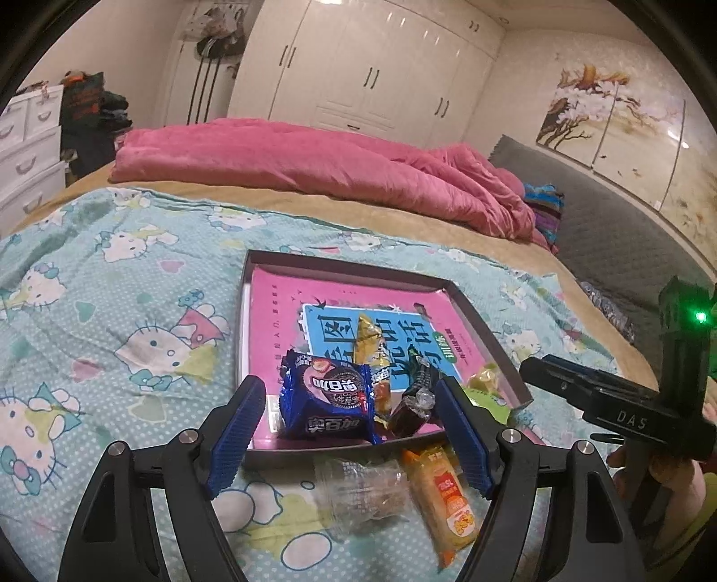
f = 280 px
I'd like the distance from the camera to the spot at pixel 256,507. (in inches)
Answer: It's about 5.4 in away.
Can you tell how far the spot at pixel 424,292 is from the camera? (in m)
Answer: 0.405 m.
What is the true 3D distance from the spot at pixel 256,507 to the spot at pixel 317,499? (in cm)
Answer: Close to 4.4 cm.
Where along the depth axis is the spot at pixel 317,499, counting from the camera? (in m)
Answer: The depth is 0.157 m.
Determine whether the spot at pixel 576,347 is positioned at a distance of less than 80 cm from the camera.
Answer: Yep
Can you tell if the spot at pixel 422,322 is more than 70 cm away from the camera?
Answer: Nope
